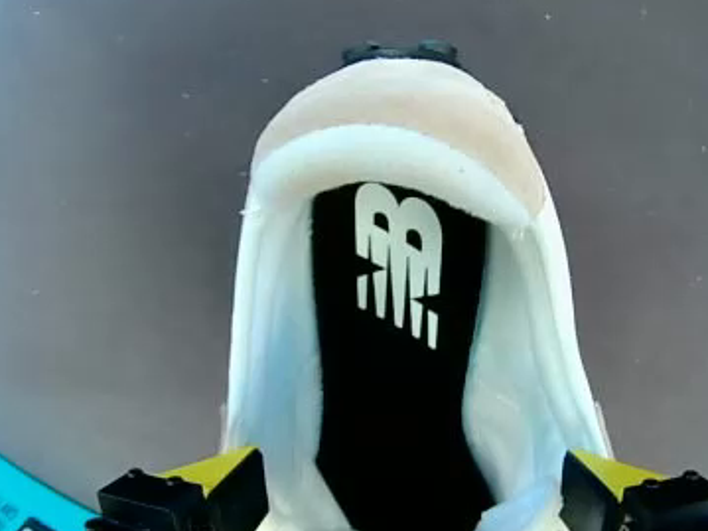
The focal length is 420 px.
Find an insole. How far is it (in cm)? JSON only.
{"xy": [399, 257], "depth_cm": 14.1}
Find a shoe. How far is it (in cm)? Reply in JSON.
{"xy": [411, 395], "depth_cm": 15.4}
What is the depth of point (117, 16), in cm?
14.5
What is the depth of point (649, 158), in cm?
16.4
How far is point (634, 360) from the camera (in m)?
0.194
